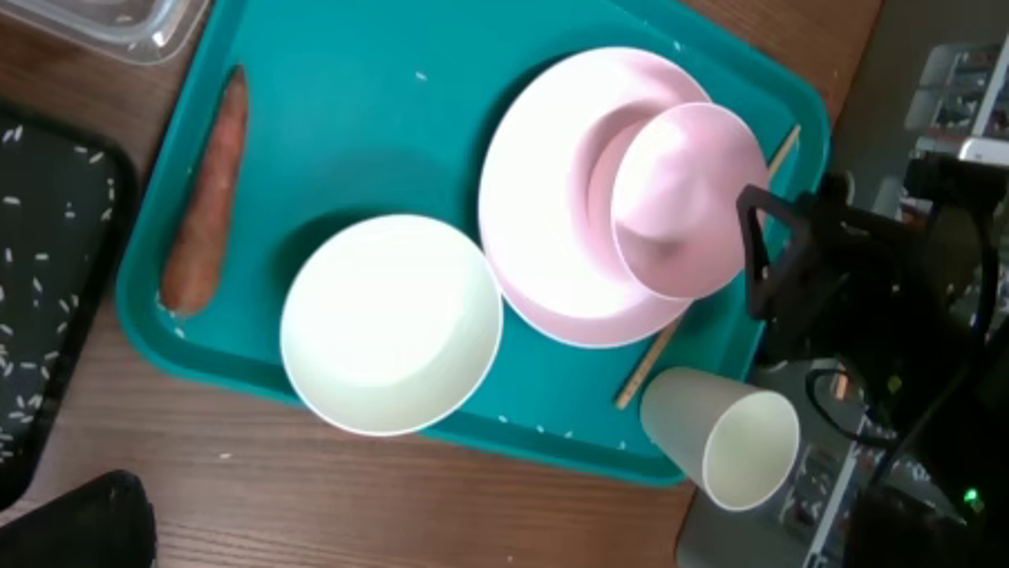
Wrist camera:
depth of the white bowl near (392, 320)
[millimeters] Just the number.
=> 407
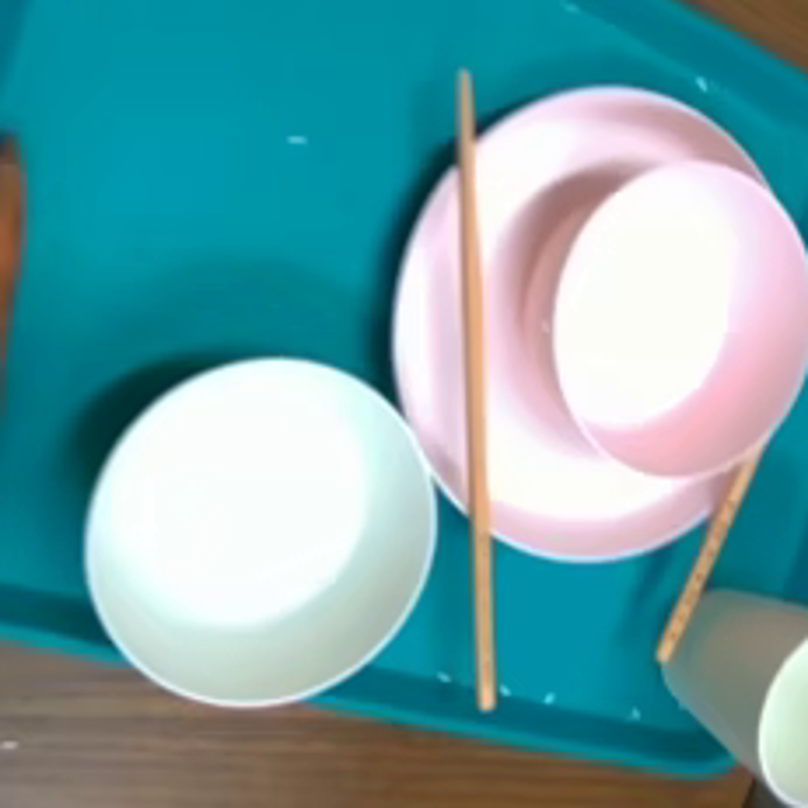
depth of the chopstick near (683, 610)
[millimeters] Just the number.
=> 476
